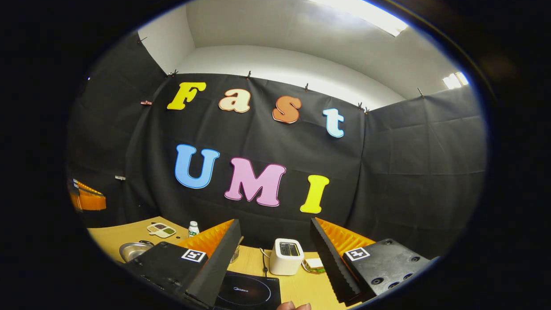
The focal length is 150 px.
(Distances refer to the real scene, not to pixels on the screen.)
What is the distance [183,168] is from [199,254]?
0.97m

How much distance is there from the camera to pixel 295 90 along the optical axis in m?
1.15

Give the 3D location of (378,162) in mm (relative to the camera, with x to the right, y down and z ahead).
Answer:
(805, 63, 902)

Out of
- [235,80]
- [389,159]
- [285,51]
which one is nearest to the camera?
[389,159]

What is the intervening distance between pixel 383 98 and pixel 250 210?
7.881ft

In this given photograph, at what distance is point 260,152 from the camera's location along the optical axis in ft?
3.20

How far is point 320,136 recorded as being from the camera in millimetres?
1052

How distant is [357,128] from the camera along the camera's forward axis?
1110 mm

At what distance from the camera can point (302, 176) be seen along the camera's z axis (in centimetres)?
96.4

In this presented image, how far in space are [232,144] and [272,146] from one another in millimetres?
281

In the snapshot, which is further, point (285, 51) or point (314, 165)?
point (285, 51)

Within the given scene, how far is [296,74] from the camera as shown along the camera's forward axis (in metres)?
1.38

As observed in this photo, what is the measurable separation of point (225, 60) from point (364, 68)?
6.793ft

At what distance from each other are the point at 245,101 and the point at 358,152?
104.1 cm

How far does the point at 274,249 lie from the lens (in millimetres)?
528

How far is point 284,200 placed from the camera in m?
0.92

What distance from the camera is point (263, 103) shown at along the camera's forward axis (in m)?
1.07

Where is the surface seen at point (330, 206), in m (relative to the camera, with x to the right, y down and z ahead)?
(0.409, 0.430, 0.937)

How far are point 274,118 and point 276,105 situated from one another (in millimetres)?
142

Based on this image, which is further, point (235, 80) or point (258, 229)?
point (235, 80)

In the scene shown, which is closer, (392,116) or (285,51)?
(392,116)

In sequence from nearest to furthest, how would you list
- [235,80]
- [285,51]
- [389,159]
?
[389,159] < [235,80] < [285,51]

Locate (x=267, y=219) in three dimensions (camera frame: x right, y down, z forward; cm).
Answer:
(-5.5, 49.6, 87.3)
